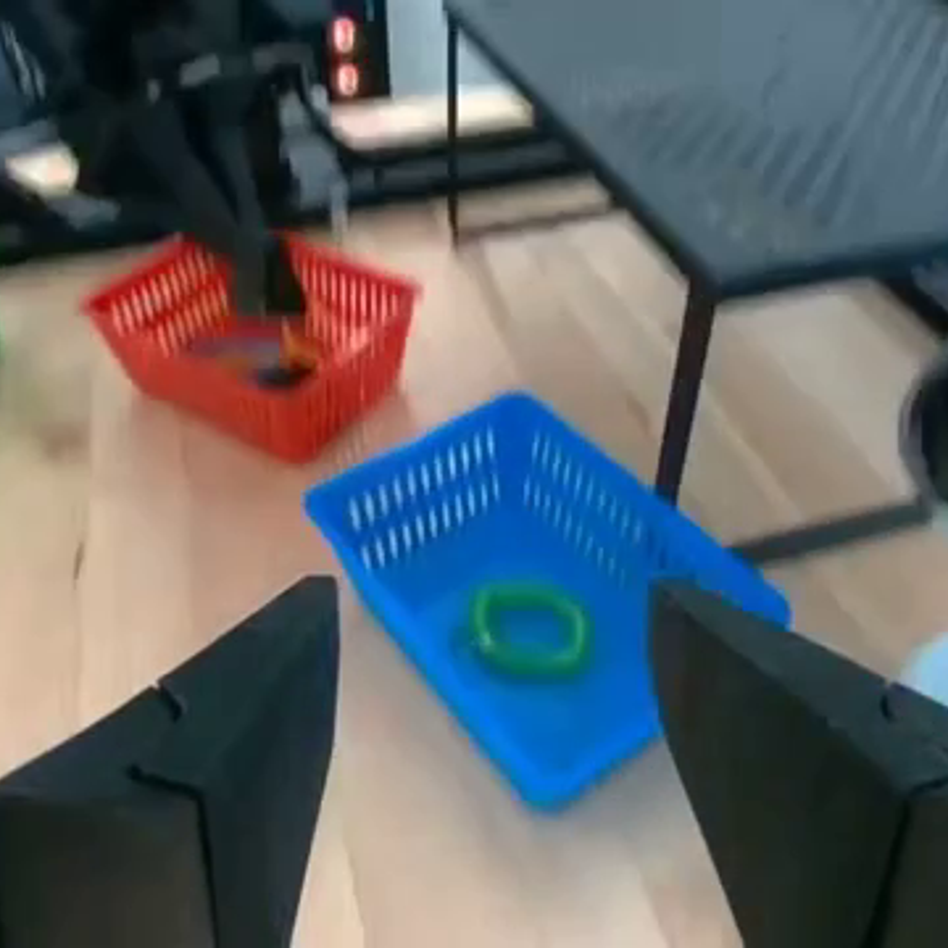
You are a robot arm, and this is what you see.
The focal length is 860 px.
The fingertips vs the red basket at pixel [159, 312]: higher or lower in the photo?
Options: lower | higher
lower
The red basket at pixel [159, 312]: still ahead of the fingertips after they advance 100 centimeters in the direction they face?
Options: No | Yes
No
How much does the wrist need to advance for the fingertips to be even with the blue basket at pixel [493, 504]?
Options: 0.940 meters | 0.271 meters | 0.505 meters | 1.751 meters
0.271 meters
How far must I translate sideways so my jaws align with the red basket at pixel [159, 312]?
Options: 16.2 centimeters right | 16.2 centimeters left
16.2 centimeters left
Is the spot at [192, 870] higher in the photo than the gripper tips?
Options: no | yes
no
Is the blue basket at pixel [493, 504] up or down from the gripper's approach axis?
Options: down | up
down
